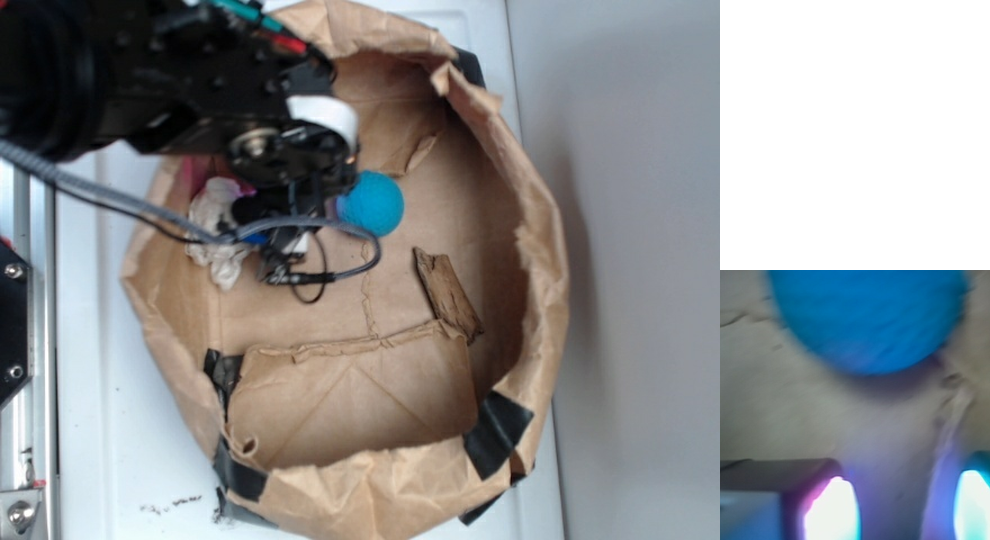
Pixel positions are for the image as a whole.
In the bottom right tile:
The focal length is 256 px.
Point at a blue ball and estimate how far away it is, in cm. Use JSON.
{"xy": [866, 278], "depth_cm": 3.6}
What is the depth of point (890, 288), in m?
0.037
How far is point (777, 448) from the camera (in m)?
0.068
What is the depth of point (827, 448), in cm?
6.9
